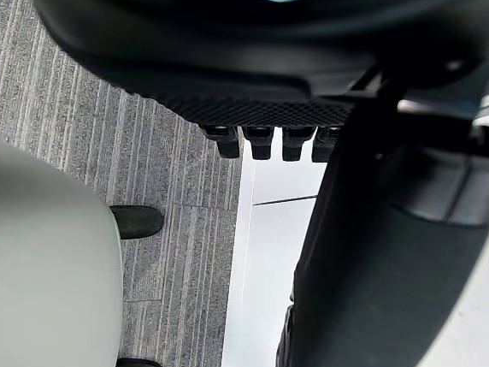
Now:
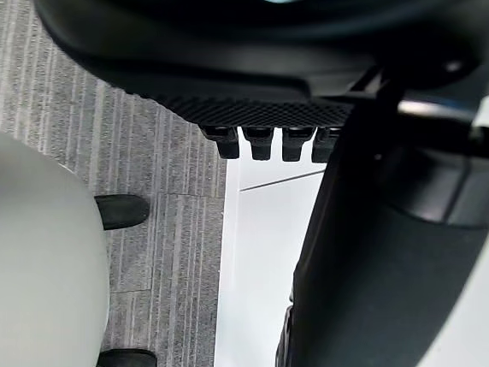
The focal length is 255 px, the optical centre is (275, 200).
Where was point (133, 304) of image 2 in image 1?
[144, 313]
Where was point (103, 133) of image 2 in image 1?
[123, 145]
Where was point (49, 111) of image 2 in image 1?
[72, 123]
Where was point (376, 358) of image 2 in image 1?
on the gripper
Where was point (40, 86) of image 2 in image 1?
[66, 99]
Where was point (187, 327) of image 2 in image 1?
[195, 339]
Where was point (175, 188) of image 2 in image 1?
[190, 200]
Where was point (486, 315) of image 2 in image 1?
out of view
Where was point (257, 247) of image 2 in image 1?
[269, 263]
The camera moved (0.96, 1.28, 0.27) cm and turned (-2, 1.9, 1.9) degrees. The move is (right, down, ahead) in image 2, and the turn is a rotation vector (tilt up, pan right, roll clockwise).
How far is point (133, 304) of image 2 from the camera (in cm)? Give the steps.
In image 1: (144, 313)
Lens distortion: small
Corrected for the turn = (144, 313) rotated by (2, -1.9, -1.9) degrees = (139, 309)
Disparity in x = 139 - 133 = 6 px, too small to triangulate
Estimated depth ≈ 53.1 cm
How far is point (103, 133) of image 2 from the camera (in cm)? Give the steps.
In image 1: (123, 145)
Lens distortion: small
Corrected for the turn = (123, 145) rotated by (2, -1.9, -1.9) degrees = (108, 140)
Disparity in y = 140 - 133 = 7 px, too small to triangulate
Estimated depth ≈ 51.9 cm
